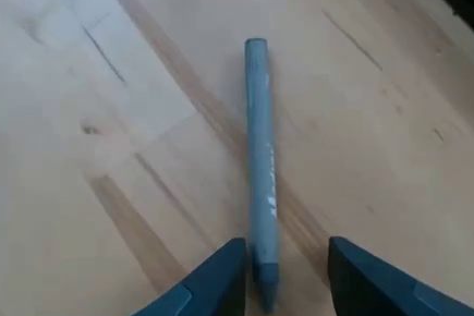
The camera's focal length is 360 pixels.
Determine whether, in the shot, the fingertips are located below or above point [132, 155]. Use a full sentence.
The fingertips appear below point [132, 155] in the shot.

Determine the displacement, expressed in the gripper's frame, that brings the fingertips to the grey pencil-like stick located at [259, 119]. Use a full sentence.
The TCP reaches the grey pencil-like stick located at [259, 119] after a tool-frame translation of 10 millimetres to the left, 38 millimetres up and 17 millimetres forward.

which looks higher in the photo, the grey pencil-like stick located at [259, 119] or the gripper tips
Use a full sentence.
In the photo, the grey pencil-like stick located at [259, 119] appears higher than the gripper tips.

